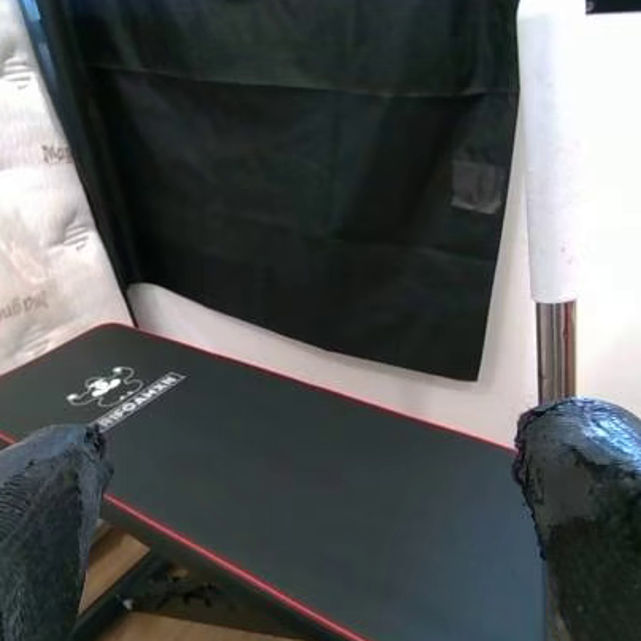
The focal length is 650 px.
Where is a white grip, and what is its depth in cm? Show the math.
Position in the image: (552, 10)
Opposite edges: (524, 145), (582, 142)
Size in pixels = √((582 − 524)² + (145 − 142)²) = 58 px
Real size ≈ 2.2 cm
Depth = focal length × real size / size in pixels = 650 × 2.2 / 58 = 24.7 cm
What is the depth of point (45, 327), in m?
0.973
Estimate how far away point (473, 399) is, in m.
0.891
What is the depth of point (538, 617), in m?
0.432
